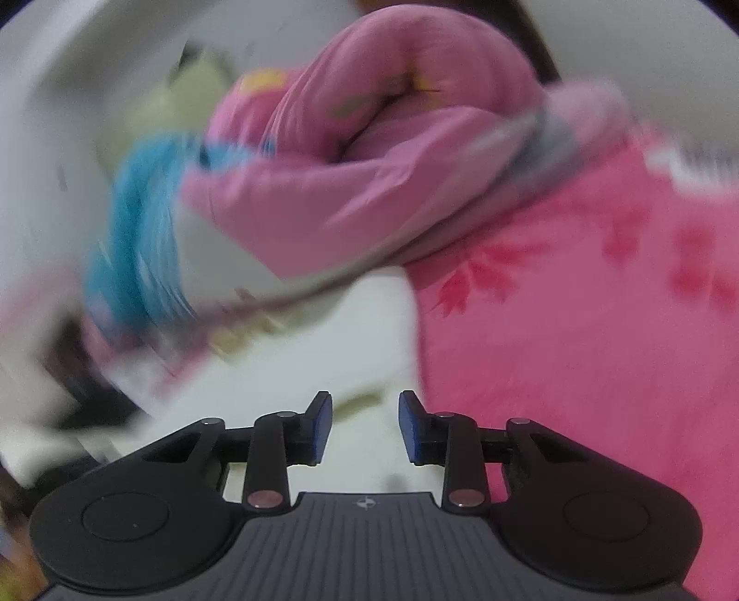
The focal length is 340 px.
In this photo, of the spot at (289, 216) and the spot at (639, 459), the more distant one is the spot at (289, 216).
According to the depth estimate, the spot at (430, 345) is 301 millimetres from the camera.
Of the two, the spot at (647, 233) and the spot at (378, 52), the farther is the spot at (378, 52).
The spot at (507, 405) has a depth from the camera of 207 millimetres.
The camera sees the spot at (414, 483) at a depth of 180 millimetres.
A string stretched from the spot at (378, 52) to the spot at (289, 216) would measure 232 millimetres.
